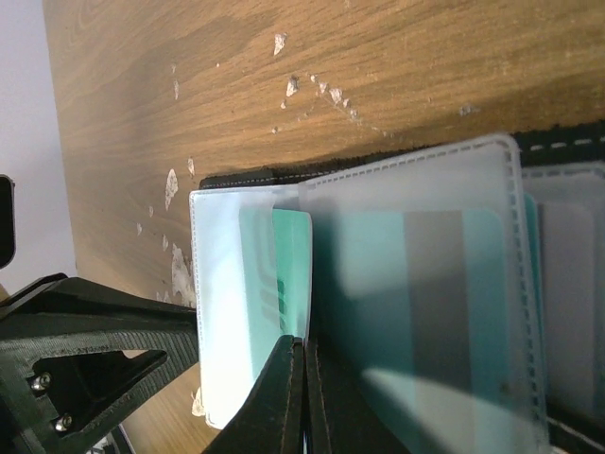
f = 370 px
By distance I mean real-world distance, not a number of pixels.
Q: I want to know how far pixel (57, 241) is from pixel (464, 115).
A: 24.7 inches.
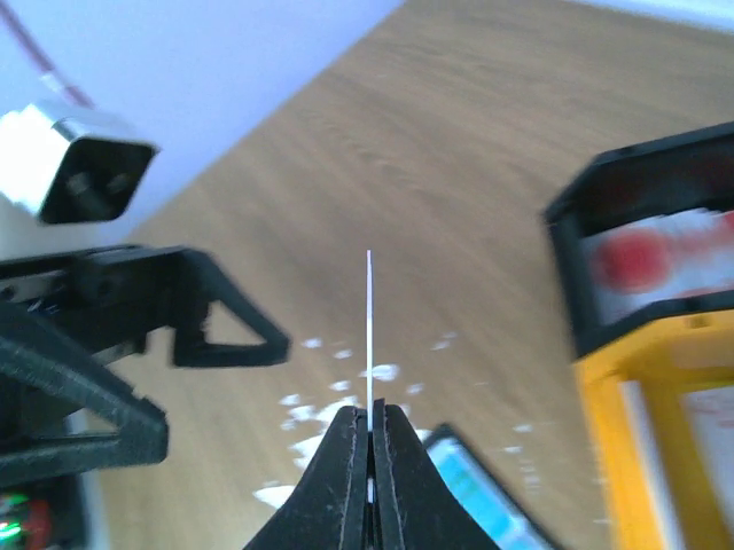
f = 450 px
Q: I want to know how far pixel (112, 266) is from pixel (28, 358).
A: 2.7 inches.
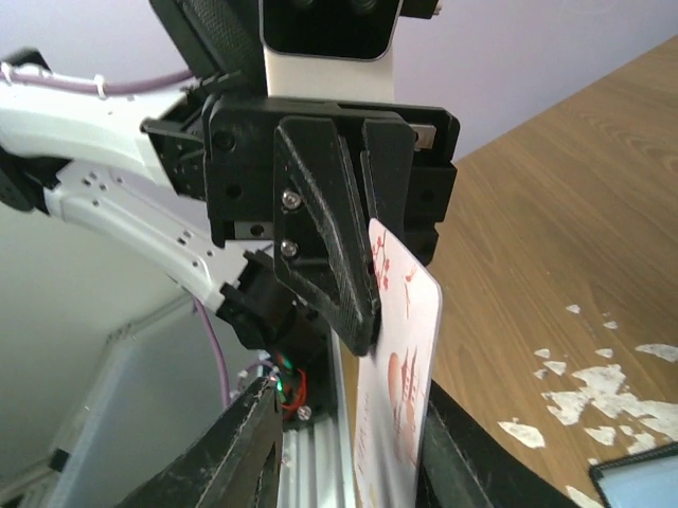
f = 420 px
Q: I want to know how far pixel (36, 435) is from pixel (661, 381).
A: 49.8 inches.
